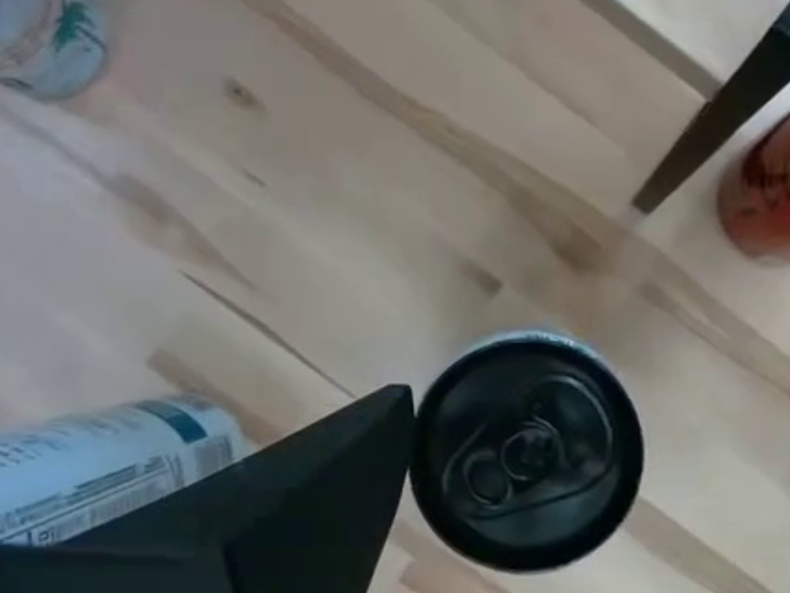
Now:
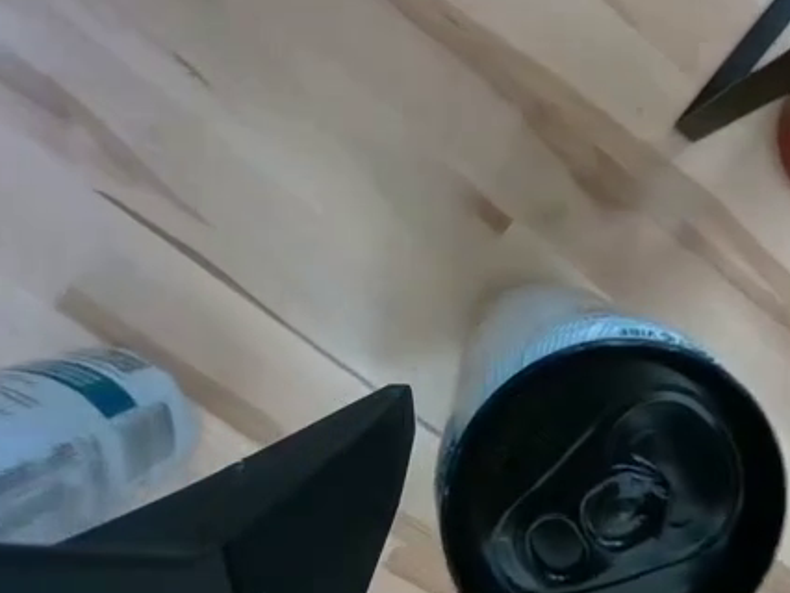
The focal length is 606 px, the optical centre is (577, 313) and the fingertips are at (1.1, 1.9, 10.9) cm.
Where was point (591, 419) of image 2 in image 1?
[507, 393]
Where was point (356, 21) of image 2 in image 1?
[378, 135]
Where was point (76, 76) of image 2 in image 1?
[172, 188]
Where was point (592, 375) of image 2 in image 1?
[507, 364]
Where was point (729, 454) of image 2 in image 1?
[604, 418]
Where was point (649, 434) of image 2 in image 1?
[546, 403]
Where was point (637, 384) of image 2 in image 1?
[536, 370]
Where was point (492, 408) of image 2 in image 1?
[438, 387]
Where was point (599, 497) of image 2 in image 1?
[513, 445]
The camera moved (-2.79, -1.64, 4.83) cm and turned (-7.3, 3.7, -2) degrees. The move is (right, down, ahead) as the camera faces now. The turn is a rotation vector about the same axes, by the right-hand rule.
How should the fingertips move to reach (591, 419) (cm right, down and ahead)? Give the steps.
Match in image 1: (507, 393)
Lens distortion: small
Corrected for the turn = (507, 393) rotated by (7.3, -3.7, 2) degrees = (466, 313)
Parallax in x = 466 - 591 = -125 px
Pixels from centre = 466 - 577 = -111 px
Depth = (focal length * move right - pixels from centre * move ahead) / parallax = (606 * (-2.79) - (-111) * 4.83) / (-125) = (-1690.74 - (-536.13)) / (-125) = -1154.61 / (-125) = 9.2 cm
Right of the camera = (x - centre x) * depth / focal length = (591 - 577) * 9.2 / 606 = 0.2 cm
Down from the camera = (y - centre y) * depth / focal length = (419 - 313) * 9.2 / 606 = 1.6 cm
From the fingertips = (right, down, depth) - fingertips = (0.2, 1.6, 9.2) - (1.1, 1.9, 10.9) = (-0.9, -0.3, -1.7) cm
Is that point where the fingertips would close? yes
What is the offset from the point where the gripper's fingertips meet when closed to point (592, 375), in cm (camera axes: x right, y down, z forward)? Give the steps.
Match in image 1: (507, 364)
Lens distortion: small
Corrected for the turn = (507, 364) rotated by (7.3, -3.7, 2) degrees = (467, 284)
Parallax in x = 467 - 592 = -125 px
Pixels from centre = 467 - 577 = -110 px
Depth = (focal length * move right - pixels from centre * move ahead) / parallax = (606 * (-2.79) - (-110) * 4.83) / (-125) = (-1690.74 - (-531.3)) / (-125) = -1159.44 / (-125) = 9.3 cm
Right of the camera = (x - centre x) * depth / focal length = (592 - 577) * 9.3 / 606 = 0.2 cm
Down from the camera = (y - centre y) * depth / focal length = (375 - 313) * 9.3 / 606 = 1.0 cm
From the fingertips = (right, down, depth) - fingertips = (0.2, 1.0, 9.3) - (1.1, 1.9, 10.9) = (-0.9, -0.9, -1.6) cm
Is that point where the fingertips would close? maybe
